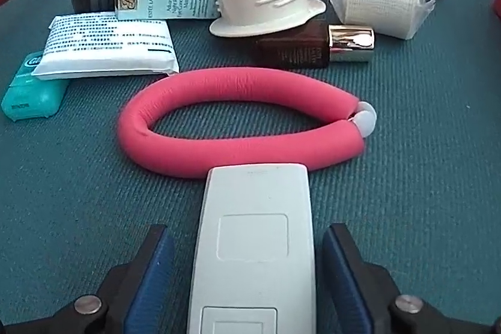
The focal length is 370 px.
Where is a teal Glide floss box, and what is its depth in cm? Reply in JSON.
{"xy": [29, 98], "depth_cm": 18.0}
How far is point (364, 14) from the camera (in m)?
0.18
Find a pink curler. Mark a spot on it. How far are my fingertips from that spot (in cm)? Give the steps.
Where the fingertips would meet: at (250, 241), depth ≈ 12.9 cm
Pink curler: at (179, 157), depth ≈ 14.3 cm
Ahead = object depth − fingertip depth = 14.3 − 12.9 = 1.4 cm
Right of the fingertips ≈ -2.8 cm
Down from the fingertips ≈ -2.9 cm
Distance = √(ahead² + right² + down²) = √(1.4² + (-2.8)² + (-2.9)²) = 4.3 cm
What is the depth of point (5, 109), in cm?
18.2
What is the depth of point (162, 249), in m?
0.11
